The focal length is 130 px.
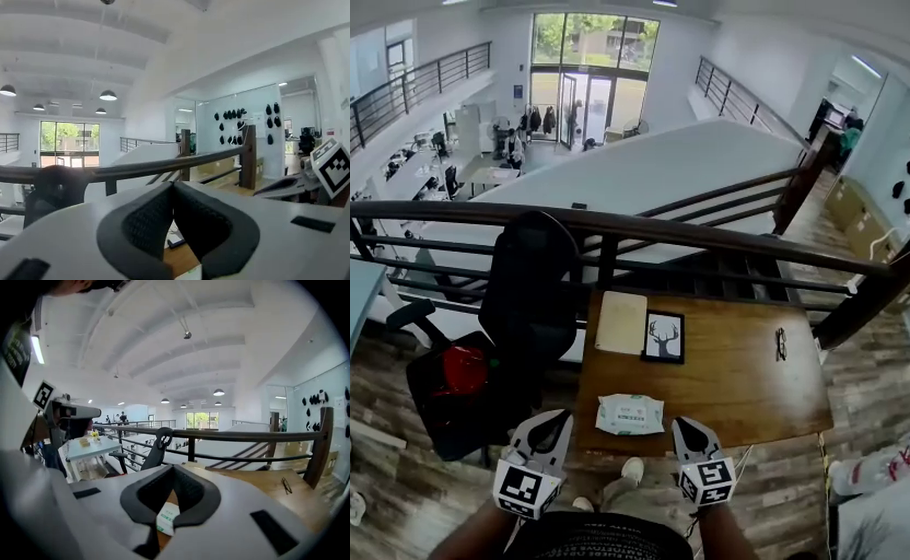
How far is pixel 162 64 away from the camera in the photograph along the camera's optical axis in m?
3.198

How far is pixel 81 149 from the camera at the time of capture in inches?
204.92

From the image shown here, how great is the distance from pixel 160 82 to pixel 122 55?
5.440ft

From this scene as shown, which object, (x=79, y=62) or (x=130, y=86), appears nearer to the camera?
(x=79, y=62)

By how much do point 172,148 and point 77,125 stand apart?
4.906 meters

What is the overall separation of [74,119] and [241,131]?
6304mm

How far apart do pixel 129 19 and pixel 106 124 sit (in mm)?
4355

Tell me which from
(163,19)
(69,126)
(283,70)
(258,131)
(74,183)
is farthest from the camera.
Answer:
(69,126)

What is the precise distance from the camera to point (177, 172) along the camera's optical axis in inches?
107.15

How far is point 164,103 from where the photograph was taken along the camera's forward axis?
3614 millimetres

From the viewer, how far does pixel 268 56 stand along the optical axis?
55.53 inches

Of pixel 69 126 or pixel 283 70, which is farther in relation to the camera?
pixel 69 126

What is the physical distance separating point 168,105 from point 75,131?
445.7 centimetres

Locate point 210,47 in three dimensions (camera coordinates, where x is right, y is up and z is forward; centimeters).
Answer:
(64.5, 157.7, 191.3)

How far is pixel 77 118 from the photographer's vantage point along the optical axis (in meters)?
4.844

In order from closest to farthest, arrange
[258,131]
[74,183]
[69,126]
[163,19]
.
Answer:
[74,183]
[163,19]
[258,131]
[69,126]

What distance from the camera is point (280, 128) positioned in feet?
9.013

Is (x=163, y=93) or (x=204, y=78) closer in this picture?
(x=204, y=78)

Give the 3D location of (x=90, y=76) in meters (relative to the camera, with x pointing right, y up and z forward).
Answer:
(-3.183, 2.281, 4.063)

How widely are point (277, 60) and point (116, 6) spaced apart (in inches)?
127.89

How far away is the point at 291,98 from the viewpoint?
478.3 cm

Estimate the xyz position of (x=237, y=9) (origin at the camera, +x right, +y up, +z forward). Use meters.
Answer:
(1.015, 1.976, 1.359)

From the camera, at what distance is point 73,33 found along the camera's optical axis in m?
2.134
